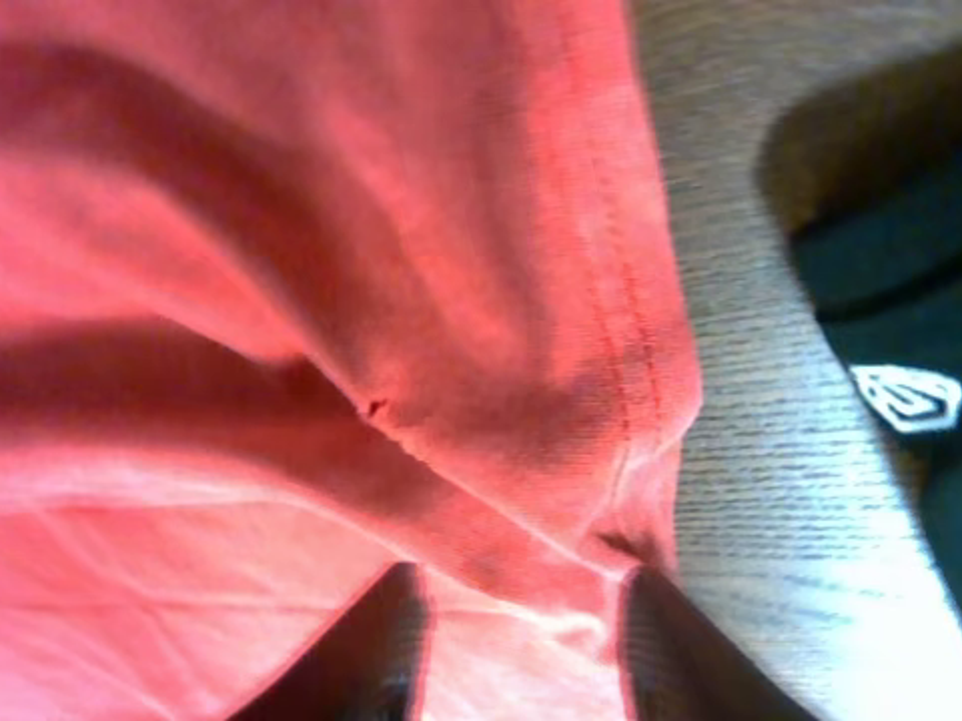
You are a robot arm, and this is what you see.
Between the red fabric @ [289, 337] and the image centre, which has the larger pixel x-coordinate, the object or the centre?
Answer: the centre
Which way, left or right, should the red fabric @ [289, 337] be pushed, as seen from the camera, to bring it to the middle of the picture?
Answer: right
